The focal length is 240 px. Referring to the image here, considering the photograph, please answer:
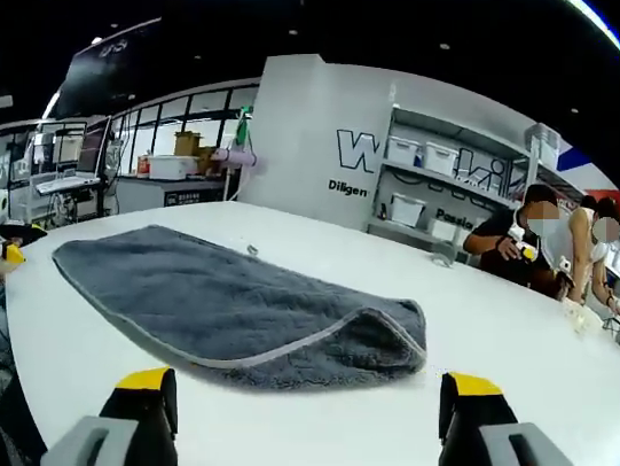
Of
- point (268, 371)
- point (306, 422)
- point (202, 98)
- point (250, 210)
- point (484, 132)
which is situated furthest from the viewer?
point (202, 98)

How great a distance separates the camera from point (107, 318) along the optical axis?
216 mm

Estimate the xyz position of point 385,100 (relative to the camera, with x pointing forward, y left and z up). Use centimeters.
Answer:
(276.9, -99.4, 179.6)

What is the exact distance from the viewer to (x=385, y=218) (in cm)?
249.0

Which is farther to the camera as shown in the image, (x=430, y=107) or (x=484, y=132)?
(x=430, y=107)

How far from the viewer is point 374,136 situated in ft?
9.51

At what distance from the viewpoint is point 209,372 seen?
198 mm

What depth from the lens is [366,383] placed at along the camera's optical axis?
22.2 centimetres

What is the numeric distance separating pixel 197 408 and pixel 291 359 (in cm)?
10.9

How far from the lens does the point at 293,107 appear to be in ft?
9.89

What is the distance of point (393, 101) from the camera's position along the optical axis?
2.16 m

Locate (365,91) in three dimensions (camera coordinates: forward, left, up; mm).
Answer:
(2804, -731, 1937)

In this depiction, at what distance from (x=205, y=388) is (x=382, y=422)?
17.3 cm

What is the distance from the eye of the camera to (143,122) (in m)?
4.16

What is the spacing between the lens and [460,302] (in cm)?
50.2

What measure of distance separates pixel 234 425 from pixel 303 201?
3068mm

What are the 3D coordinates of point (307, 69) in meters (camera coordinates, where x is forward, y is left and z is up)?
(2.885, 0.031, 2.360)

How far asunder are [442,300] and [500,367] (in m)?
0.25

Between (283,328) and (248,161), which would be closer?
(283,328)

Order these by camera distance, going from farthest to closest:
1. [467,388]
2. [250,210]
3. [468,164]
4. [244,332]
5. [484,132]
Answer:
[468,164] > [484,132] > [250,210] > [244,332] > [467,388]

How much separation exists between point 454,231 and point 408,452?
256.9cm

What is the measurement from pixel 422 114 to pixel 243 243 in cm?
240.6

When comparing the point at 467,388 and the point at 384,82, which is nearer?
the point at 467,388
